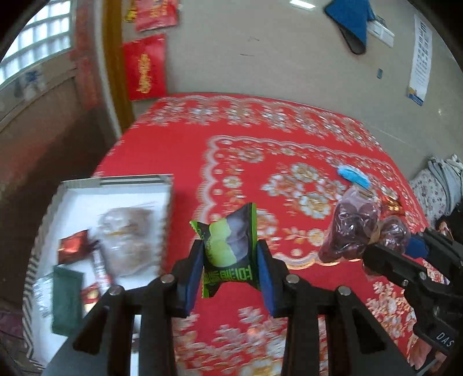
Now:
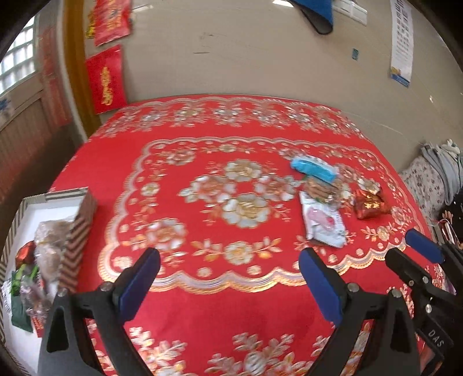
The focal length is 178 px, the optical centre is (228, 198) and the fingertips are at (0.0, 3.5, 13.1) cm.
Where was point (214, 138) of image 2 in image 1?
[273, 140]
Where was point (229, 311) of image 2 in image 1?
[317, 281]
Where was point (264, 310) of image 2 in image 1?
[338, 278]
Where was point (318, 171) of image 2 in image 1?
[358, 178]
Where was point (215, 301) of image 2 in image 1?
[307, 274]
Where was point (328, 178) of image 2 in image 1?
[365, 185]
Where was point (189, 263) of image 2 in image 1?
[284, 245]
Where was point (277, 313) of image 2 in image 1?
[346, 280]
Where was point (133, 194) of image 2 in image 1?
[215, 185]
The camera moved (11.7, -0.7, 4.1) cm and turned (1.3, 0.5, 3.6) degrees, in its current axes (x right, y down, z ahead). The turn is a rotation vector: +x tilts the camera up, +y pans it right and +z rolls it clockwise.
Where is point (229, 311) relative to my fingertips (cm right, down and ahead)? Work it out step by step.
Match in image 1: (317, 281)
Lens distortion: too large to triangulate
Estimated depth ~ 14.7 cm
Right of the camera ~ 0.1 cm
Down from the camera ~ 10.9 cm
Offset = (right, down, depth) - fingertips = (0.1, 10.9, 14.7) - (0.0, 3.5, 13.1) = (0.1, 7.4, 1.6) cm
Between the fingers? no
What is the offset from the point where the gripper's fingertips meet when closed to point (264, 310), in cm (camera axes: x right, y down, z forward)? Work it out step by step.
Match in image 1: (338, 278)
Lens distortion: too large to triangulate
Estimated depth ~ 14.8 cm
Right of the camera ~ 3.6 cm
Down from the camera ~ 11.0 cm
Offset = (right, down, depth) - fingertips = (3.6, 11.0, 14.8) - (0.0, 3.5, 13.1) = (3.6, 7.5, 1.7) cm
Between the fingers? no
